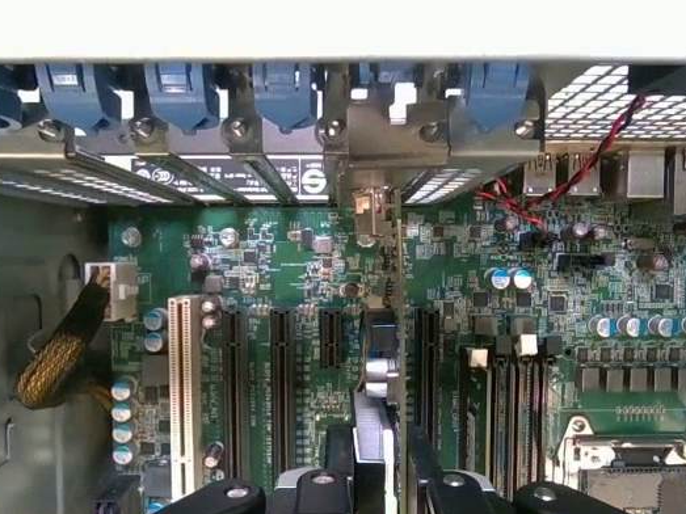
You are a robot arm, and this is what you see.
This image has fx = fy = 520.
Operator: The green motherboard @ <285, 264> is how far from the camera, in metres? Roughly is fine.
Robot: 0.22
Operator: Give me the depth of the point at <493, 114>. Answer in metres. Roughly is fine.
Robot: 0.10
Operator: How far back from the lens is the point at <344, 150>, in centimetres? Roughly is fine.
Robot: 11
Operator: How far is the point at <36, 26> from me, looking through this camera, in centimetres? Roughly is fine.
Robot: 7
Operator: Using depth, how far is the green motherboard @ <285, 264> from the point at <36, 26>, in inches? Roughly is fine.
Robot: 6
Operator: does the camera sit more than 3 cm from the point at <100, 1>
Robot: Yes
